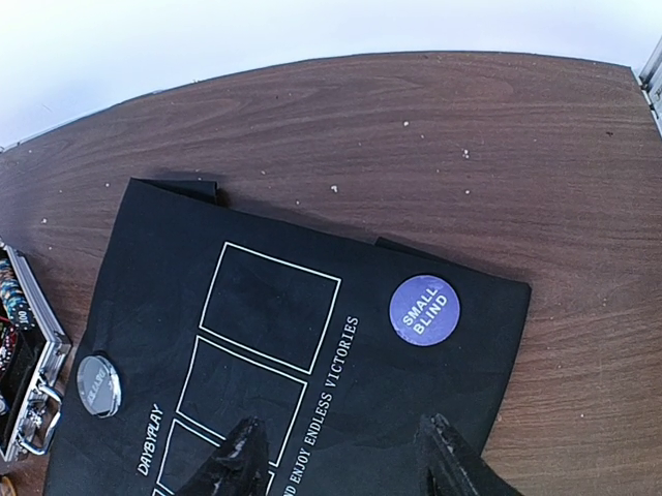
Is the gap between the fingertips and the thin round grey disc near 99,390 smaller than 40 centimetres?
yep
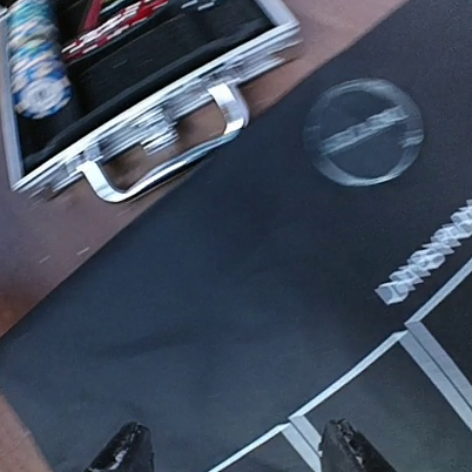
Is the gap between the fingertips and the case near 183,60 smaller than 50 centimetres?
yep
